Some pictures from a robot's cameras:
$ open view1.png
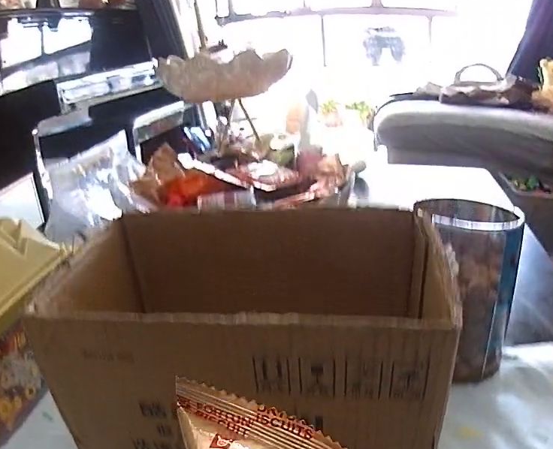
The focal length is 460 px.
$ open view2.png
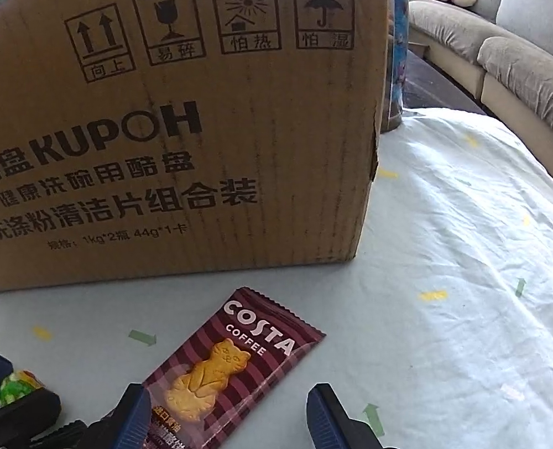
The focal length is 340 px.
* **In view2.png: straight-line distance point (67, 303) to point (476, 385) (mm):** 210
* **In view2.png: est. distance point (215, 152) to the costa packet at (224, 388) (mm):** 87
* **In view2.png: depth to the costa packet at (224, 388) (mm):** 118
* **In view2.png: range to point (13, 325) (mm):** 147
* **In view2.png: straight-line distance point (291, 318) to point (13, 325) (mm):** 158
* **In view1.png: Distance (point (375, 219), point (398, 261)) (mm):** 36
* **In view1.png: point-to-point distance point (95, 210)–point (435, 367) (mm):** 493
